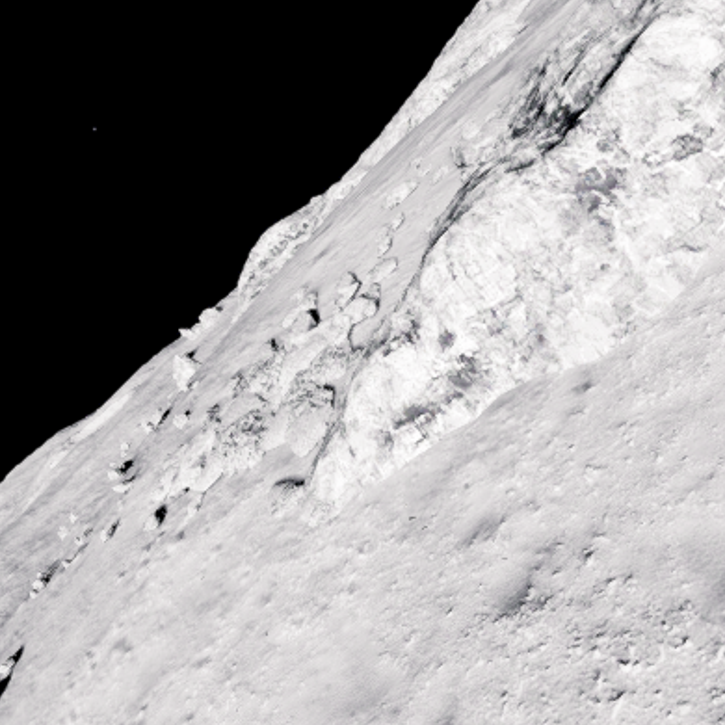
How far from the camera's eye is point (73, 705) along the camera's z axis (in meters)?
12.0

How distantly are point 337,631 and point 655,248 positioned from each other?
660 cm

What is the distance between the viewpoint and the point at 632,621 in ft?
18.5

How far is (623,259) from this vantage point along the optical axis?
796 centimetres

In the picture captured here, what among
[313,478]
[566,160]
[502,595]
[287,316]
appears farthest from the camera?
[287,316]

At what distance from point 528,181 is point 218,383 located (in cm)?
1274

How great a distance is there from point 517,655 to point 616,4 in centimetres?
1337

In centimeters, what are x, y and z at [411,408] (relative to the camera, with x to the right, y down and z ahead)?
(77, 64, 942)

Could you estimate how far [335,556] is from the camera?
9.33m

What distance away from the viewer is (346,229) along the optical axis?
1919 centimetres

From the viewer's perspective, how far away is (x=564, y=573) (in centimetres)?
646

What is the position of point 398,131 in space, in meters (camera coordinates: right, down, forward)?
(1.55, -9.96, 24.22)

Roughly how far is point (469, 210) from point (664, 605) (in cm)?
595

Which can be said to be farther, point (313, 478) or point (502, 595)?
point (313, 478)

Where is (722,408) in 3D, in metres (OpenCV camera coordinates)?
(3.84, 0.45, 6.35)

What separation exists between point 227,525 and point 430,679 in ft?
20.9

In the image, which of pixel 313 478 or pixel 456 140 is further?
pixel 456 140

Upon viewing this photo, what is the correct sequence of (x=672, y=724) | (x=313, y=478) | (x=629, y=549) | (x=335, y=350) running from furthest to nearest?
(x=335, y=350)
(x=313, y=478)
(x=629, y=549)
(x=672, y=724)

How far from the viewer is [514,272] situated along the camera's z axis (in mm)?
8553

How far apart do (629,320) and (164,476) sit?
11.9 meters

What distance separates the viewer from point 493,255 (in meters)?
8.60

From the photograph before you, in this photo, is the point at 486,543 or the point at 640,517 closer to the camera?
the point at 640,517

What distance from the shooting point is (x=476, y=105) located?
17.4m
